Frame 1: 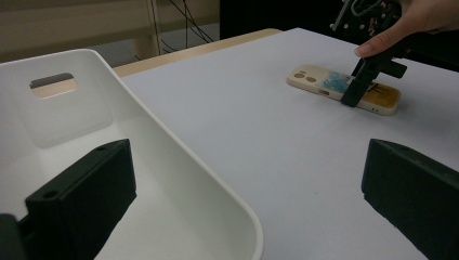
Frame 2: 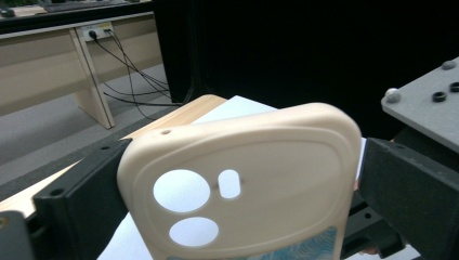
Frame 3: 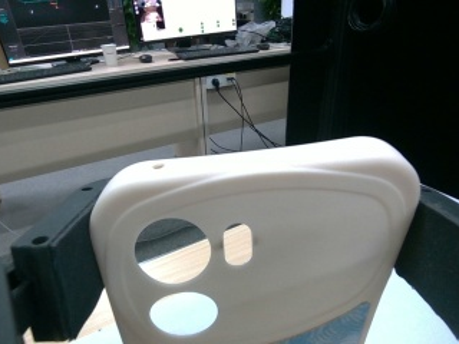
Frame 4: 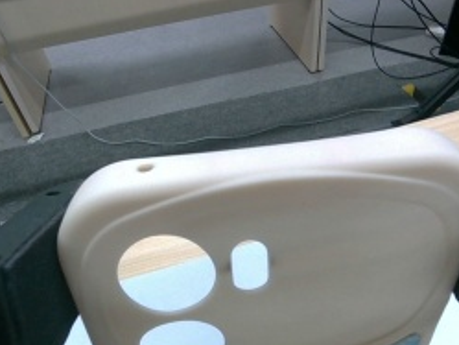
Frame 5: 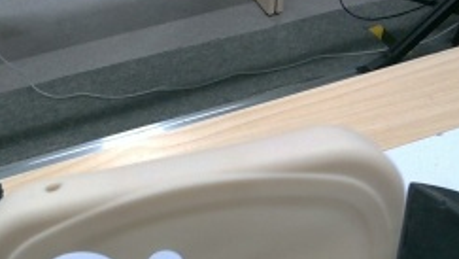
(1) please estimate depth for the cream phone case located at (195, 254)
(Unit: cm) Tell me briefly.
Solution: Roughly 7.1 centimetres.
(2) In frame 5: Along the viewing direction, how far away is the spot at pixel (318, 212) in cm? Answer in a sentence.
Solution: The camera is 7.7 centimetres from the spot at pixel (318, 212).
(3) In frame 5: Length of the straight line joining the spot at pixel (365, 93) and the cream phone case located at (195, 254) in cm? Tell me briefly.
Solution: 32.5 centimetres or so.
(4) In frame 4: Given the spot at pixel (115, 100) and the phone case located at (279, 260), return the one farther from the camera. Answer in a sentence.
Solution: The more distant is the spot at pixel (115, 100).
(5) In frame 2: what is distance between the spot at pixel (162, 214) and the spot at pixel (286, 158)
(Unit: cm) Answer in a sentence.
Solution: I get 4.7 centimetres.
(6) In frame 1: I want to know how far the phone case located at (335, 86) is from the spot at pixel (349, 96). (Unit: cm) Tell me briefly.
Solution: Just about 4.0 centimetres.
